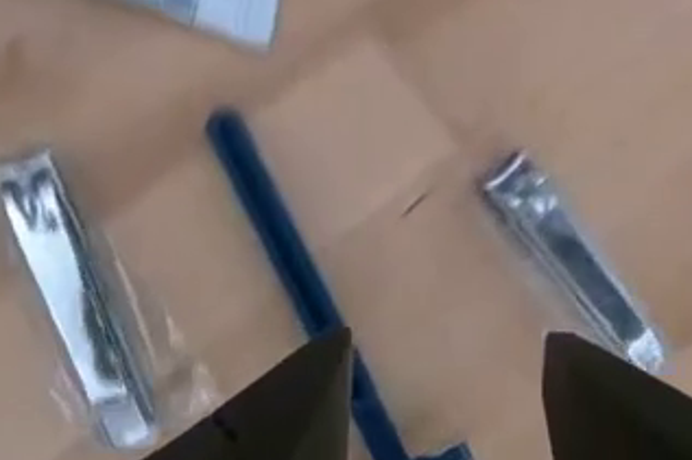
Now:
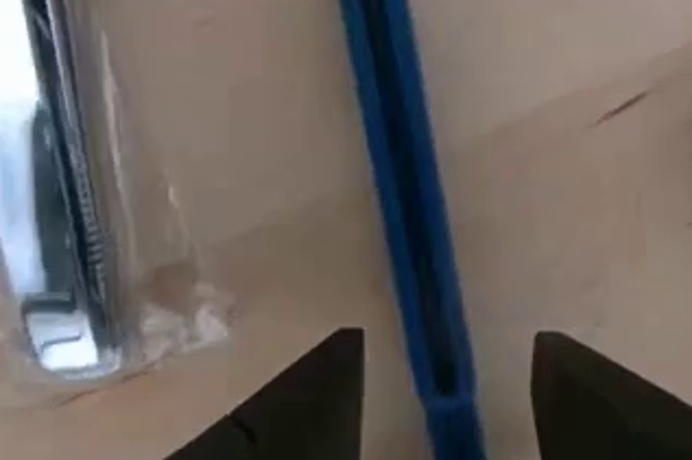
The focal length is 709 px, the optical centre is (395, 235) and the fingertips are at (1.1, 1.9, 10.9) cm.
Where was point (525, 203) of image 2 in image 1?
[375, 274]
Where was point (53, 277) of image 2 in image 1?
[110, 384]
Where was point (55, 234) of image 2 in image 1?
[105, 356]
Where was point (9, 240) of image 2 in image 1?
[81, 369]
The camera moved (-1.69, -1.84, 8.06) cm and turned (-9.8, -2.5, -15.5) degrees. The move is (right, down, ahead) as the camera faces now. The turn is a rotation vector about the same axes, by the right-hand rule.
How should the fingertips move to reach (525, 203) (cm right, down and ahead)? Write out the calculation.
In image 1: (375, 274)
Lens distortion: small
Without the rotation = (375, 274) rotated by (9.8, 2.5, 15.5) degrees = (412, 151)
Shift in x = 412 - 525 = -113 px
Pixels from centre = 412 - 395 = 17 px
Depth = (focal length * move right - pixels from centre * move ahead) / shift = (709 * (-1.69) - 17 * 8.06) / (-113) = (-1198.21 - 137.02) / (-113) = -1335.23 / (-113) = 11.8 cm
Right of the camera = (x - centre x) * depth / focal length = (525 - 395) * 11.8 / 709 = 2.2 cm
Down from the camera = (y - centre y) * depth / focal length = (203 - 235) * 11.8 / 709 = -0.5 cm
From the fingertips = (right, down, depth) - fingertips = (2.2, -0.5, 11.8) - (1.1, 1.9, 10.9) = (1.1, -2.4, 0.9) cm
Between the fingers? no
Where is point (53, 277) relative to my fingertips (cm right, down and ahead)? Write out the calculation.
In image 1: (110, 384)
Lens distortion: small
Without the rotation = (110, 384) rotated by (9.8, 2.5, 15.5) degrees = (136, 186)
Shift in y = 186 - 277 = -91 px
Pixels from centre = 186 - 235 = -49 px
Depth = (focal length * move down - pixels from centre * move ahead) / shift = (709 * (-1.84) - (-49) * 8.06) / (-91) = (-1304.56 - (-394.94)) / (-91) = -909.62 / (-91) = 10.0 cm
Right of the camera = (x - centre x) * depth / focal length = (53 - 395) * 10.0 / 709 = -4.8 cm
Down from the camera = (y - centre y) * depth / focal length = (277 - 235) * 10.0 / 709 = 0.6 cm
From the fingertips = (right, down, depth) - fingertips = (-4.8, 0.6, 10.0) - (1.1, 1.9, 10.9) = (-5.9, -1.3, -0.9) cm
Between the fingers? no
